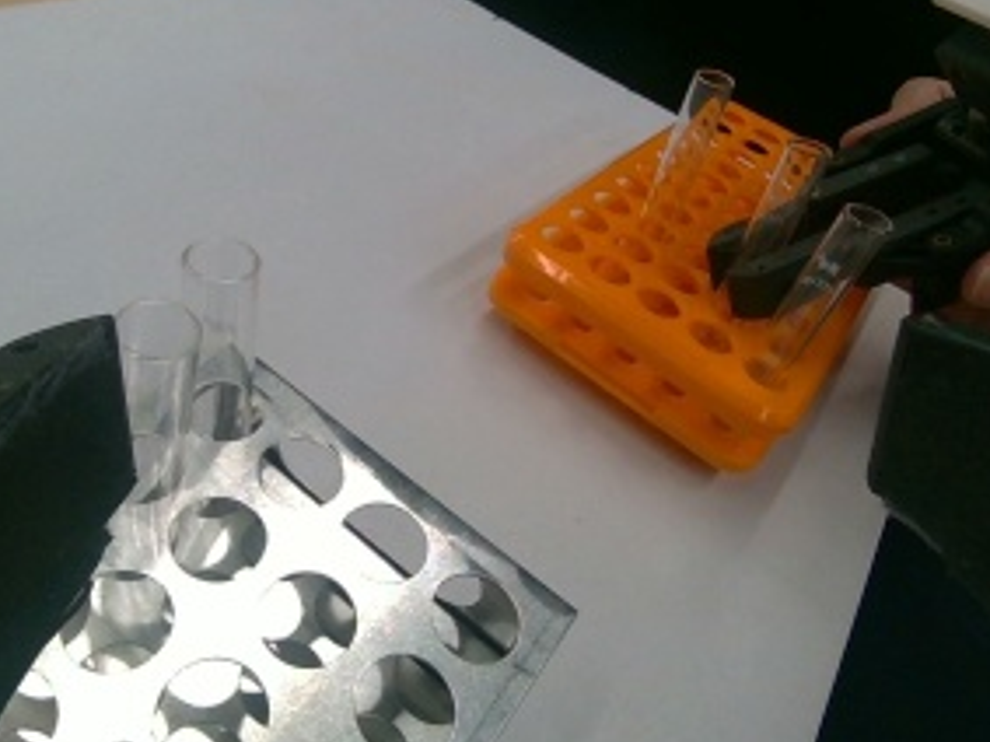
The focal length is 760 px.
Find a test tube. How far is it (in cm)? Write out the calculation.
Position in the image: (858, 232)
Endpoints: (757, 379), (872, 212)
Apparent span = sqrt((872 - 757)^2 + (379 - 212)^2) = 203 px
Physical span ≈ 6.9 cm
Distance from the camera = focal length * physical span / apparent span = 760 * 6.9 / 203 = 25.8 cm
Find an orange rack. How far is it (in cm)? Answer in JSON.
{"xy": [603, 285], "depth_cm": 28.6}
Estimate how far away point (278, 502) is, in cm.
15.7
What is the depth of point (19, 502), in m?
0.070
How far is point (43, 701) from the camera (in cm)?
12.0
